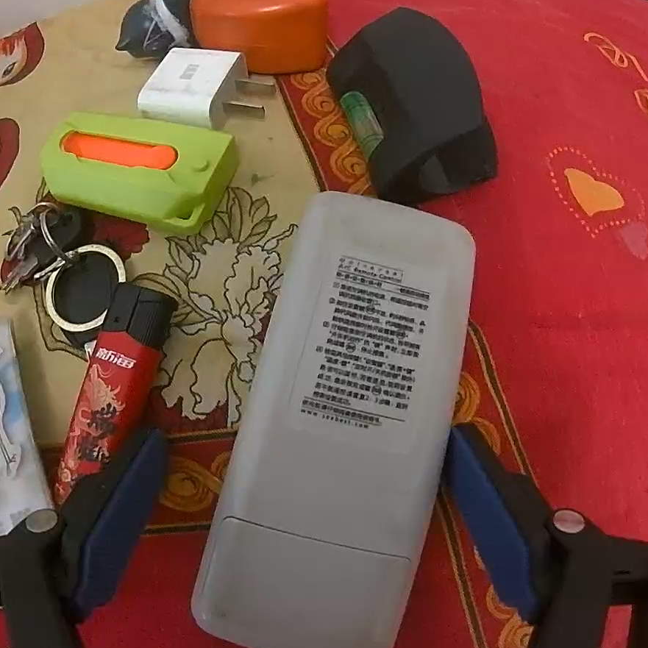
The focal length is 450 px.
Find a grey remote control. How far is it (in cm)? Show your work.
Location: (338, 427)
Edges: (245, 404), (443, 461)
Apparent size = sqrt((443 - 245)^2 + (461 - 404)^2) = 206 px
Actual size: about 5.0 cm
Depth = focal length * actual size / apparent size = 450 * 5.0 / 206 = 10.9 cm
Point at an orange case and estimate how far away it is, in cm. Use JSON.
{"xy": [265, 9], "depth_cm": 13.6}
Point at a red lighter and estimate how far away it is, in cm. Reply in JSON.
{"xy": [114, 390], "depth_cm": 11.2}
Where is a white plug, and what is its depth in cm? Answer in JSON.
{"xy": [195, 87], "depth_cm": 14.2}
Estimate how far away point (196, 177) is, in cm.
13.2
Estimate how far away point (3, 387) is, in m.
0.114
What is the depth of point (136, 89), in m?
0.168
